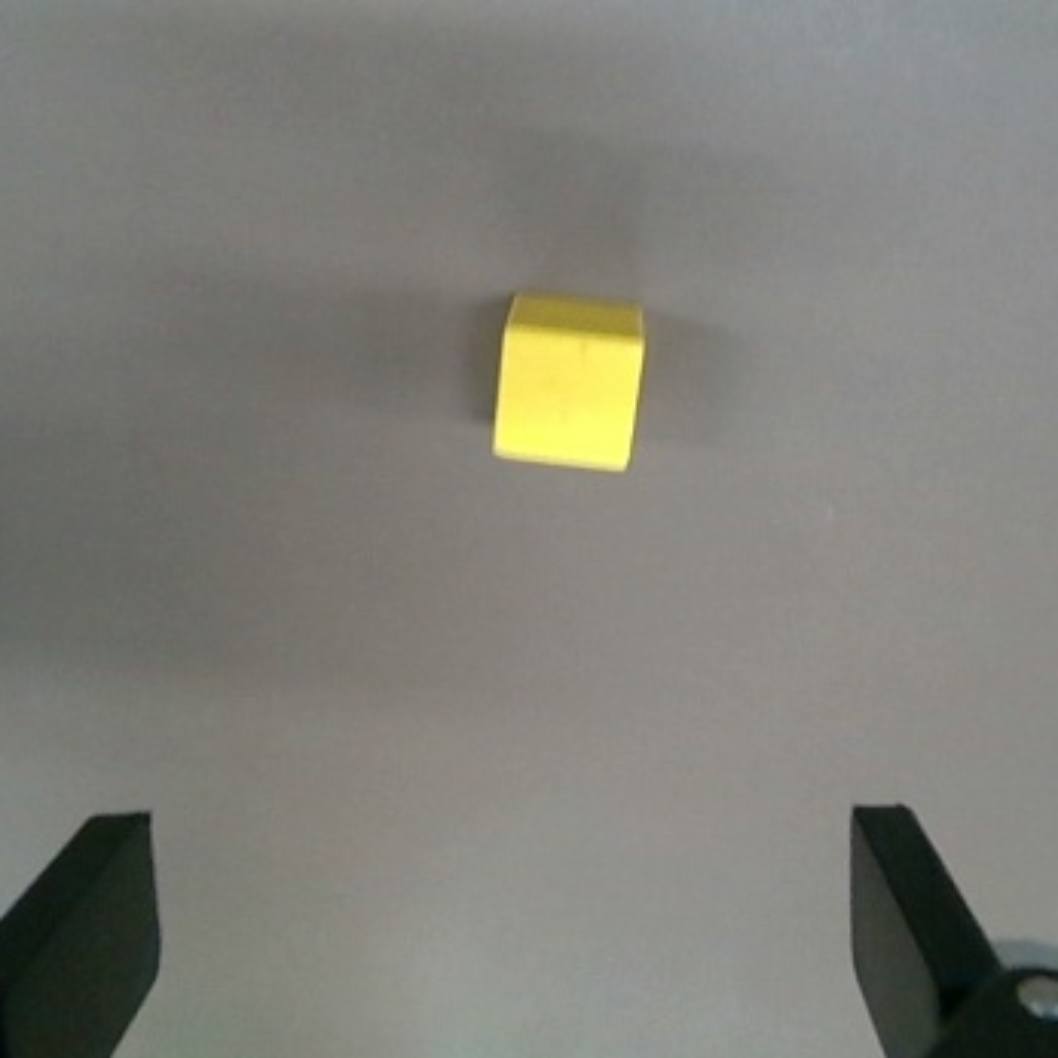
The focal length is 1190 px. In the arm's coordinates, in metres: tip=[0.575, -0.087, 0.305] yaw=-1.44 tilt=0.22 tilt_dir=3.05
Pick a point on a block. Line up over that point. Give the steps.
Block: pixel (567, 383)
Spot straight below the gripper: (581, 314)
Error right in the picture ≈ -0.005 m
Error up in the picture ≈ -0.022 m
Picture right, in the arm's axes = (cos(yaw), sin(yaw)) = (cos(-1.44), sin(-1.44)) = (0.130, -0.991)
Picture up, in the arm's axes = (-sin(yaw), cos(yaw)) = (0.991, 0.130)
Move = error right × picture right + error up × picture up = -0.005 × (0.130, -0.991) + (-0.022) × (0.991, 0.130) = (-0.022, 0.002) m
Target = tip + move = (0.575, -0.087) + (-0.022, 0.002) = (0.553, -0.085) m
Length of the move = √((-0.022)² + 0.002²) = 0.022 m
Lined up to begin with (within 0.02 m)? 0.022 ≥ 0.02, so no
